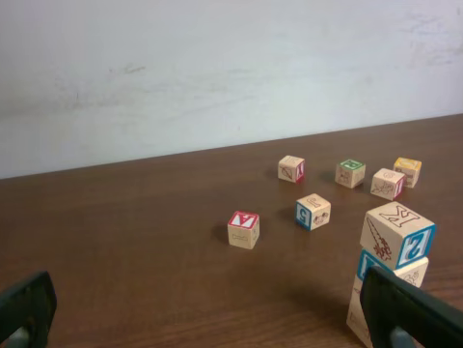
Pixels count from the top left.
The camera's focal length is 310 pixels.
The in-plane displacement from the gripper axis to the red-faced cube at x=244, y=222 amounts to 4.1 cm to the right and 13.9 cm down.
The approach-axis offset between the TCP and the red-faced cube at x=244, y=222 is 23.5 cm.
